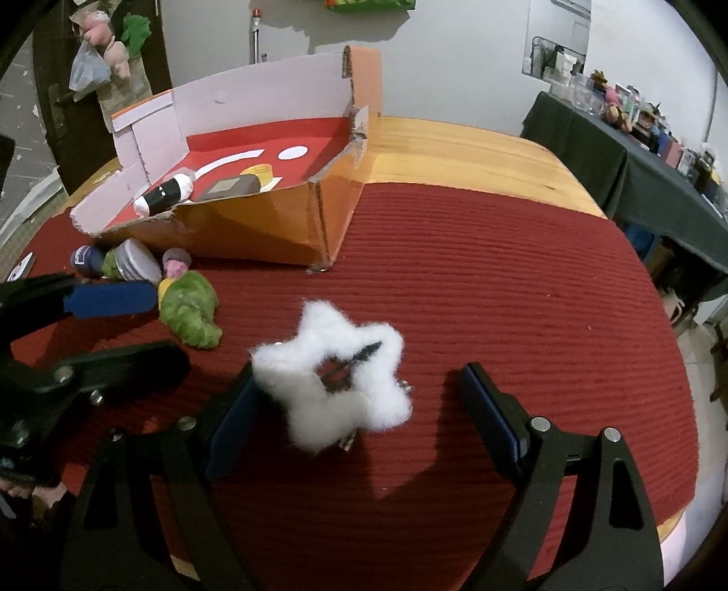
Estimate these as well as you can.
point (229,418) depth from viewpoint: 2.8 inches
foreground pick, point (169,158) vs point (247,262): point (247,262)
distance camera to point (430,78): 40.7 inches
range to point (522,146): 13.4 inches
